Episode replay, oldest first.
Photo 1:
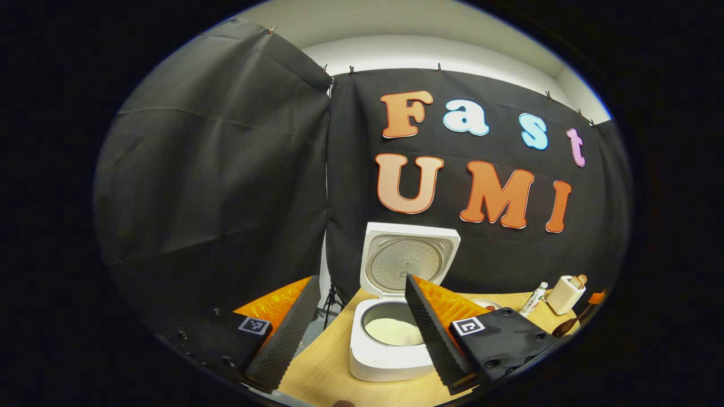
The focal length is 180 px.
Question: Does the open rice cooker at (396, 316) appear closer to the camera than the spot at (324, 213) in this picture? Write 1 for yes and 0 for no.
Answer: 1

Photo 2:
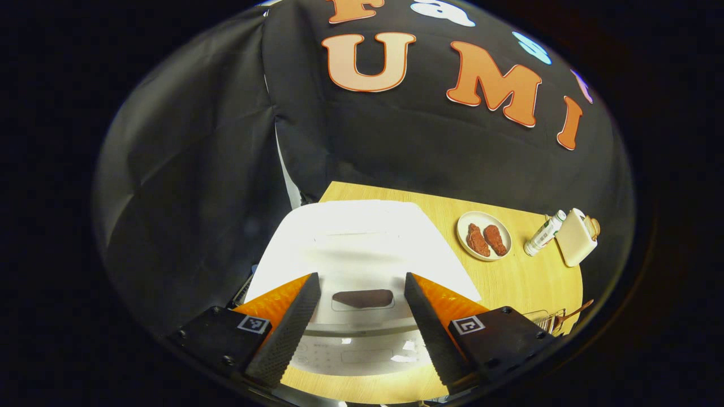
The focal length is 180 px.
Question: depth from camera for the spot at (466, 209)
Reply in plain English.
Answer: The photo places the spot at (466, 209) at a depth of 0.599m.

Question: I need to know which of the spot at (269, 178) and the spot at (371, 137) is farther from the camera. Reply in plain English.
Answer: Comparing the spot at (269, 178) with the spot at (371, 137), the object at greater depth is the spot at (269, 178).

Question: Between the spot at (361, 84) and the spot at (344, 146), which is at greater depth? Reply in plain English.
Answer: For the spot at (361, 84) versus the spot at (344, 146), the deeper object is the spot at (344, 146).

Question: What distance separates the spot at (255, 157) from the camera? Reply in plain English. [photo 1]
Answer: The depth of the spot at (255, 157) is 0.539m.

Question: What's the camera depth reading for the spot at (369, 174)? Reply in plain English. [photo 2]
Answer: The photo places the spot at (369, 174) at a depth of 0.796m.

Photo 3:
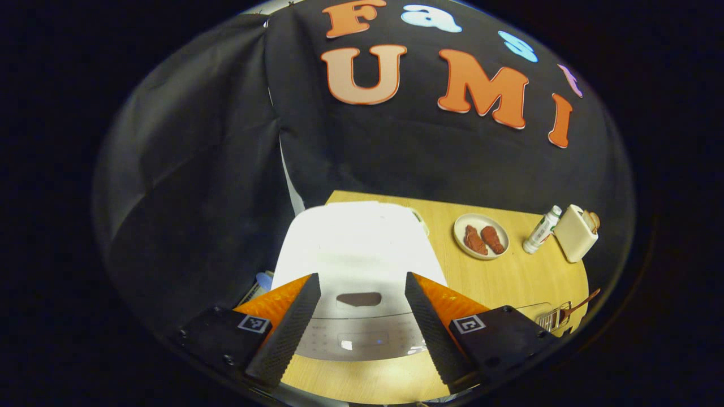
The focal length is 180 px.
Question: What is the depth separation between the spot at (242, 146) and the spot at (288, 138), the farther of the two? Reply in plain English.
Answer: Taking the spot at (242, 146) as the reference, the spot at (288, 138) is farther away by 0.189m.

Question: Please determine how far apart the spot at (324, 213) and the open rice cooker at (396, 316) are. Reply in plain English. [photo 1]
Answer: The Euclidean distance from the spot at (324, 213) to the open rice cooker at (396, 316) measures 0.761m.

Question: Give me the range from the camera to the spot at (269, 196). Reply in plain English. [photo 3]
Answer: Along the camera's viewing axis, the spot at (269, 196) is 0.817m out.

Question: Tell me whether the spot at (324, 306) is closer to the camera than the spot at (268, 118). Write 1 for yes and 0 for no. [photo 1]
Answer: 0

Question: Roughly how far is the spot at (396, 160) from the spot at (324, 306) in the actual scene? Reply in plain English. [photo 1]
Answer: As the crow flies, the spot at (396, 160) to the spot at (324, 306) is 1.285m.

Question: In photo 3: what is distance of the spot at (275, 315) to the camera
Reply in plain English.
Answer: The spot at (275, 315) appears at a camera distance of 0.079m.

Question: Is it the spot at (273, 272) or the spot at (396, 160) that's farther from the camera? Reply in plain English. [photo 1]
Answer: From the camera's viewpoint, the farther of the spot at (273, 272) and the spot at (396, 160) is the spot at (396, 160).

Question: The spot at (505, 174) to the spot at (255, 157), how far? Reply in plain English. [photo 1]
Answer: Between the spot at (505, 174) and the spot at (255, 157), the distance is 1.072m.

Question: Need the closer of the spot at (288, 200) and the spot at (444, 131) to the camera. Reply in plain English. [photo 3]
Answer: The nearer to the camera, of the spot at (288, 200) and the spot at (444, 131), is the spot at (444, 131).

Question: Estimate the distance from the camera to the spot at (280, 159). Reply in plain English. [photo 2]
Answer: Relative to the camera, the spot at (280, 159) sits at a depth of 0.830m.

